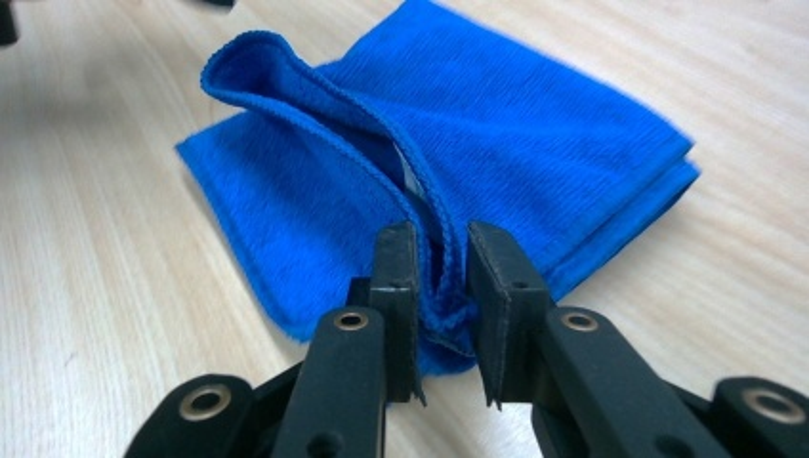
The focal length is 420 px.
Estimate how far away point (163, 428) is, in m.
0.051
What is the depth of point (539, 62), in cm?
17.5
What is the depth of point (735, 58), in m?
0.208
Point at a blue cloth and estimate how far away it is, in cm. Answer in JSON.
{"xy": [441, 130], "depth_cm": 16.8}
